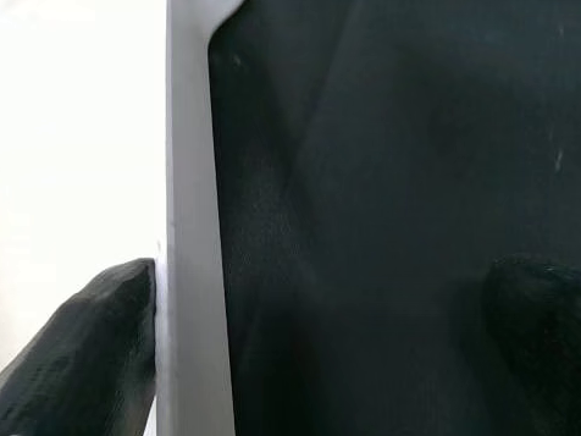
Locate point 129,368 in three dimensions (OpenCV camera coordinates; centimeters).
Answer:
(-2.4, 2.2, 7.3)

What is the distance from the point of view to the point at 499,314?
0.09 meters

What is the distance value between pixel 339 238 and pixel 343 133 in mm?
32

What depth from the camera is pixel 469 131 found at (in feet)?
0.43

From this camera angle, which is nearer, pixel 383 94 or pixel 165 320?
pixel 165 320

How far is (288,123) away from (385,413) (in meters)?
0.08

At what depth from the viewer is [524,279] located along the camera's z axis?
0.281ft

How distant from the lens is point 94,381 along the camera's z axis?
6.4 centimetres

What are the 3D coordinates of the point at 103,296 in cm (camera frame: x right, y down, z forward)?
(-2.9, 1.2, 7.5)

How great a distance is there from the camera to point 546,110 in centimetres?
13.3

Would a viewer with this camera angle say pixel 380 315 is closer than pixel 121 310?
No

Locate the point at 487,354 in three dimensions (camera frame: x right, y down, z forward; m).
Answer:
(0.042, 0.029, 0.104)

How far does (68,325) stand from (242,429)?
53 mm

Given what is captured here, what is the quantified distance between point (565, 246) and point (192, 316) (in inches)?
3.43

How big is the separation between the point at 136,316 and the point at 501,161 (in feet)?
0.32

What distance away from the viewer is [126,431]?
71 mm

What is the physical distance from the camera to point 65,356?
0.205ft

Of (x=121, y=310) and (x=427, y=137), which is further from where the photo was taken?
(x=427, y=137)

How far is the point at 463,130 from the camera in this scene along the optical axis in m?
0.13

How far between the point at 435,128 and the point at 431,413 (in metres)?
0.07

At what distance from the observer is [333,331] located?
0.11m
